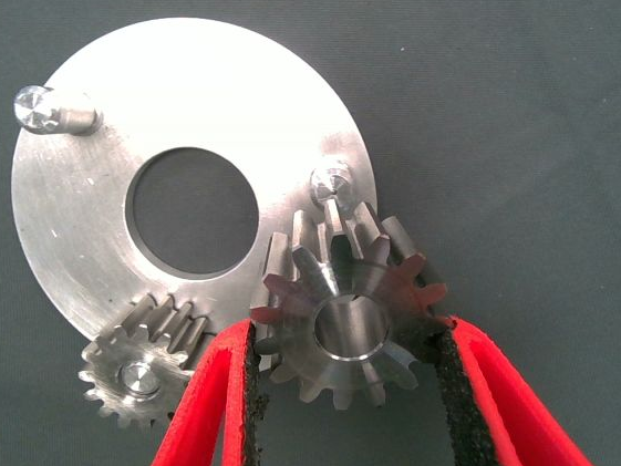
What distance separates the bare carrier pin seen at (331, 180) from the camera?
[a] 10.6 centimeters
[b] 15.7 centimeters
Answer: b
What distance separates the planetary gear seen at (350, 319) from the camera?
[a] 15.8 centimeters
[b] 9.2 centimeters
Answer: b
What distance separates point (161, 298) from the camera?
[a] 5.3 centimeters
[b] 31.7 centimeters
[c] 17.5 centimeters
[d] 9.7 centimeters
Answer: c
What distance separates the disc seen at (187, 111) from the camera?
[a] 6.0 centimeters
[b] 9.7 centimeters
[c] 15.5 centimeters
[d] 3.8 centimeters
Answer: c
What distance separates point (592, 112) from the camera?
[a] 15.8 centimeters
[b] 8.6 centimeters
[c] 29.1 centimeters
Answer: a
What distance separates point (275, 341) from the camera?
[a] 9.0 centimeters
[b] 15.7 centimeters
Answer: a
